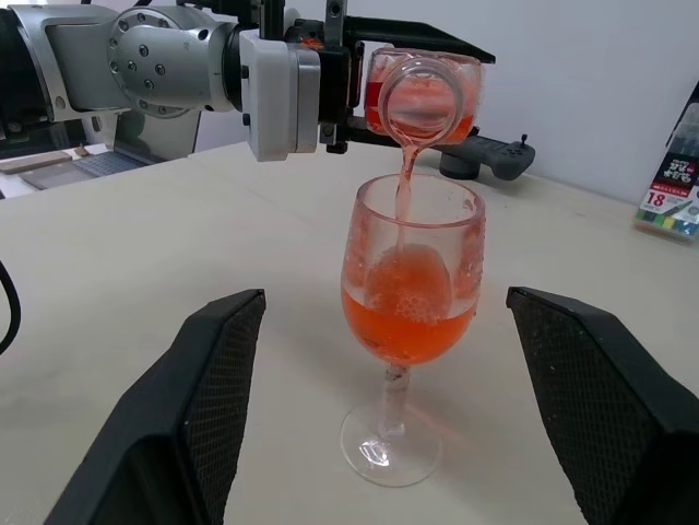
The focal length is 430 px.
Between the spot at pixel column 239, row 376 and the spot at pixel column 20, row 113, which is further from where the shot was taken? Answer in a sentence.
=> For the spot at pixel column 20, row 113 versus the spot at pixel column 239, row 376, the deeper object is the spot at pixel column 20, row 113.
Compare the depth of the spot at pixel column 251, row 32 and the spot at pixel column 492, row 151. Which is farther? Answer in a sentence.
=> Ranking the spot at pixel column 251, row 32 and the spot at pixel column 492, row 151 by depth, the farther comes out as the spot at pixel column 492, row 151.
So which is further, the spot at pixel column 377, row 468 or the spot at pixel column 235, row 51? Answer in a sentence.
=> Between the spot at pixel column 377, row 468 and the spot at pixel column 235, row 51, the object deeper in the scene is the spot at pixel column 377, row 468.
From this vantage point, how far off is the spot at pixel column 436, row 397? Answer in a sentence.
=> The distance from the camera to the spot at pixel column 436, row 397 is 303 mm.
